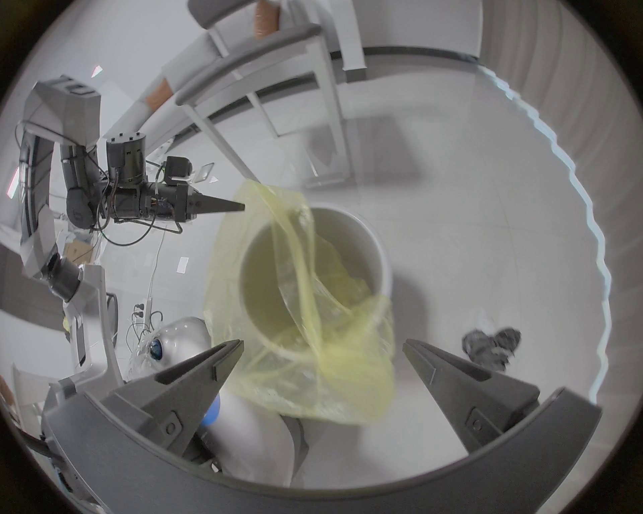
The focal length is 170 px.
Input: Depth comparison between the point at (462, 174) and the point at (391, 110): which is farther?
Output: point at (391, 110)
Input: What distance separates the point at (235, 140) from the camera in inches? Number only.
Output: 35
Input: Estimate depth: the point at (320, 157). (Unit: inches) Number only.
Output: 25
